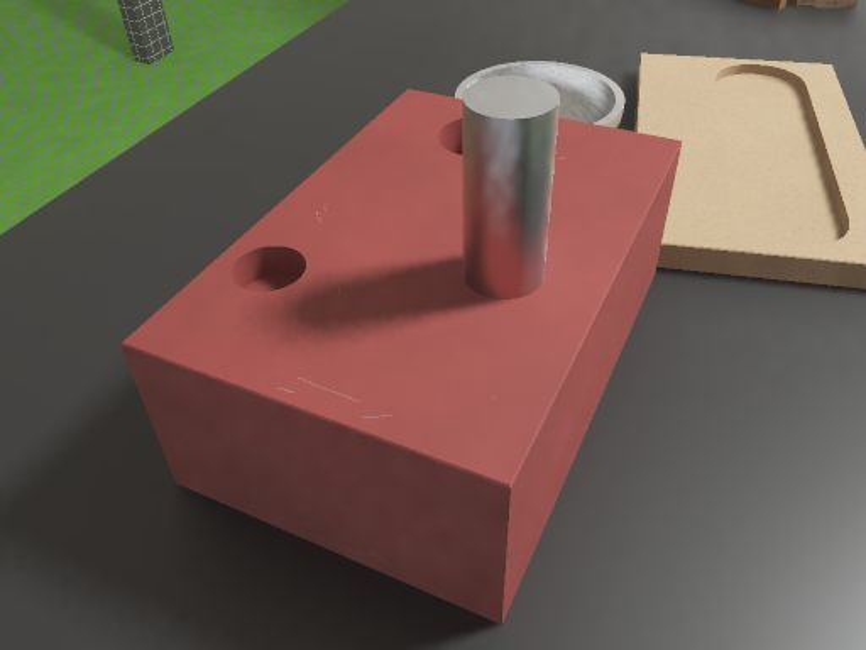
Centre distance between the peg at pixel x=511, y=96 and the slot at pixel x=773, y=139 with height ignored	8.7 inches
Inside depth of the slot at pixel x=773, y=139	0.2 inches
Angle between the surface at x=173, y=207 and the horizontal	0°
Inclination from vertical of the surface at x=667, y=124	90°
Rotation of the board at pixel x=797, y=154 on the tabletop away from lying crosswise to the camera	78°
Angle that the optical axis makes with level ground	42°
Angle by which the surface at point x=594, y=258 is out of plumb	90°
